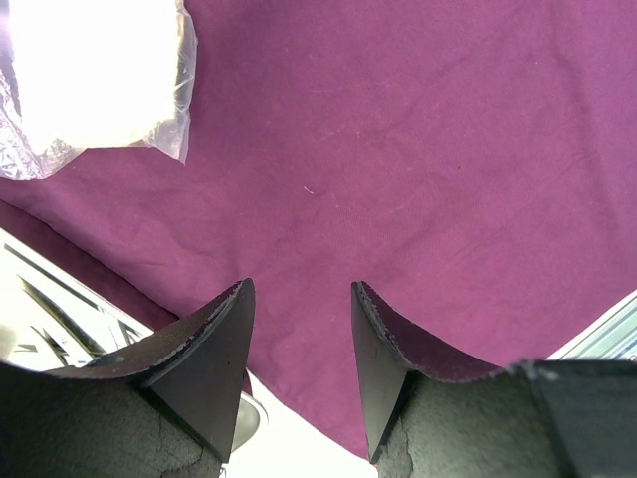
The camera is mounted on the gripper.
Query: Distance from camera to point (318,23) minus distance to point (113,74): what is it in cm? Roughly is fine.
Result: 3 centimetres
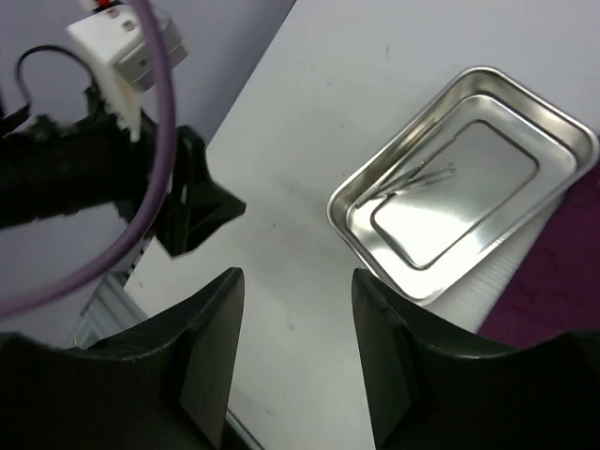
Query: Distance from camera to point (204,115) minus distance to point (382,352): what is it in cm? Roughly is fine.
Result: 51 centimetres
